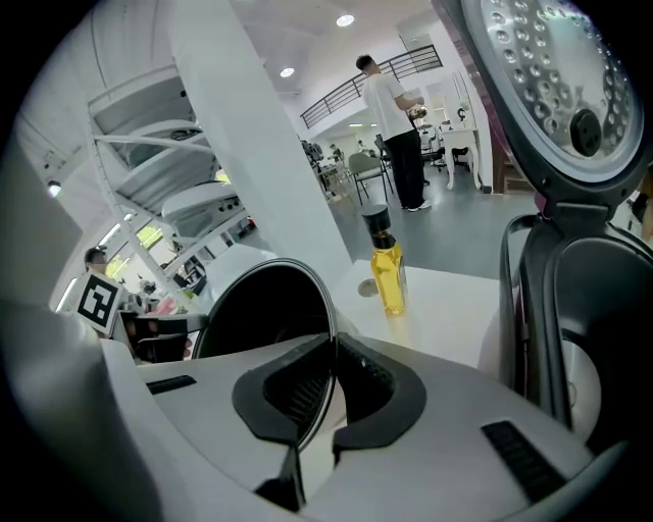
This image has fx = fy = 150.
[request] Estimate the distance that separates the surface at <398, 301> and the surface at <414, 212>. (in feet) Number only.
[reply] 5.7
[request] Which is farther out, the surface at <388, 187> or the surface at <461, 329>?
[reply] surface at <388, 187>
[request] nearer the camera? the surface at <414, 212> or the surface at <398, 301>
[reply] surface at <398, 301>
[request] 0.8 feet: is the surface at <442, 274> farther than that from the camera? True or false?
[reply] True.
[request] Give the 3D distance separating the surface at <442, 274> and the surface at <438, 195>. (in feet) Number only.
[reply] 6.6
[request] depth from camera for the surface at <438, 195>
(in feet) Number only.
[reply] 5.6
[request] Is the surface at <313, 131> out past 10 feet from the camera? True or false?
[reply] True.
